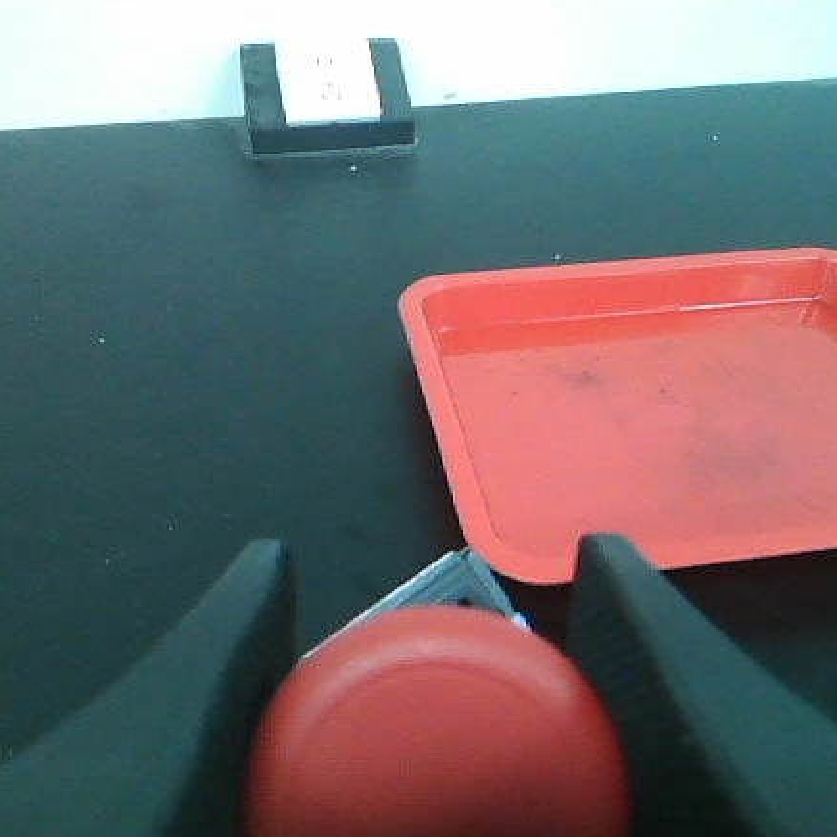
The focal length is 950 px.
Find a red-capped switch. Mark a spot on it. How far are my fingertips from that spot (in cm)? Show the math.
Where the fingertips would meet: at (442, 603), depth ≈ 12.0 cm
Red-capped switch: at (438, 741), depth ≈ 8.8 cm
Ahead = object depth − fingertip depth = 8.8 − 12.0 = -3.2 cm
Right of the fingertips ≈ 0.0 cm
Down from the fingertips ≈ 0.5 cm
Distance = √(ahead² + right² + down²) = √((-3.2)² + 0.0² + 0.5²) = 3.2 cm
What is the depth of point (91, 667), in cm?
41.6
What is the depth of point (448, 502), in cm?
50.1
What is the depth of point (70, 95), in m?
0.858
